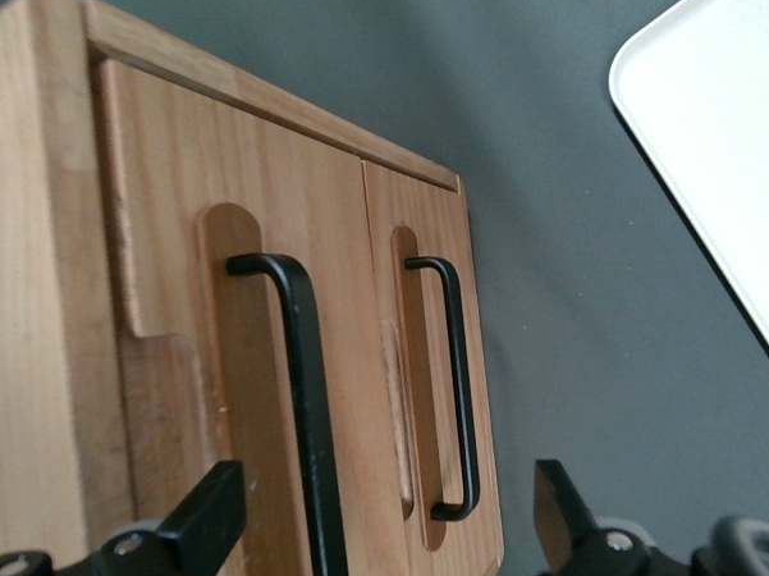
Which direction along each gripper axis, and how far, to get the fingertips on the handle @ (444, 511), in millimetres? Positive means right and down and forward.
28, 103, 150
